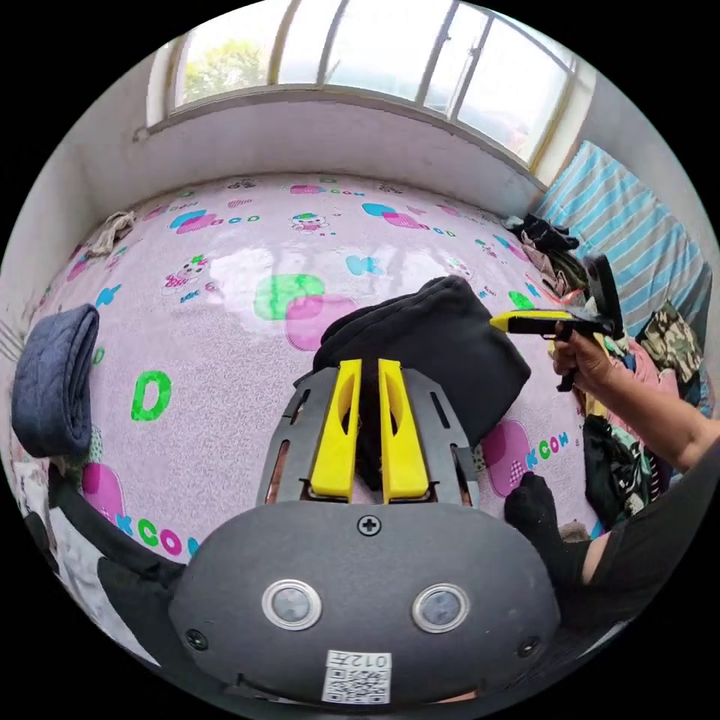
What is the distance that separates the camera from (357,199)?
0.780 m

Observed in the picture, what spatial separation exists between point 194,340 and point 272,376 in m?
0.186

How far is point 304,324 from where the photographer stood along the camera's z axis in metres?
0.393

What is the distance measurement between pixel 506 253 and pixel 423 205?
1.683ft

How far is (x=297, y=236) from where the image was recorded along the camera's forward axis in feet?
1.783

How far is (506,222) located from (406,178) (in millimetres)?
838

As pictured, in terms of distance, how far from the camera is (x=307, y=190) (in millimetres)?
760

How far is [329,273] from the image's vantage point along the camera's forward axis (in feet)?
1.580

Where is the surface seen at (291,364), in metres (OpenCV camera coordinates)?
(-0.120, -0.001, 0.348)

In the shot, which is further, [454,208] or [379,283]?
[454,208]

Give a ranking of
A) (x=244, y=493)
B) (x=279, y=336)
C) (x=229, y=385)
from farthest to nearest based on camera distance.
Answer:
1. (x=279, y=336)
2. (x=229, y=385)
3. (x=244, y=493)

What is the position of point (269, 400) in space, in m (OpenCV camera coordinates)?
(-0.145, 0.056, 0.310)

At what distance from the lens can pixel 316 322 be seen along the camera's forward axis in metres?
0.401

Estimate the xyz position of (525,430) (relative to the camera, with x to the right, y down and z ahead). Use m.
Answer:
(0.374, 0.148, 0.380)

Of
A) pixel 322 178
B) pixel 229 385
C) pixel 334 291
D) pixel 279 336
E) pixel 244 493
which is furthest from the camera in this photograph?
pixel 322 178

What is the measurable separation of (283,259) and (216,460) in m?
0.471

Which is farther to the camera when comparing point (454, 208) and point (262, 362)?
point (454, 208)

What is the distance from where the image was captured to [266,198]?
2.216 ft

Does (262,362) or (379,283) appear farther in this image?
(379,283)

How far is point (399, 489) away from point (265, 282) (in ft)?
1.605

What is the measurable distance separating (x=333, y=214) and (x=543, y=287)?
1056 mm

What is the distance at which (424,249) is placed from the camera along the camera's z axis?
63.9cm

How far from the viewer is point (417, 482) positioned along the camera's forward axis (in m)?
0.069
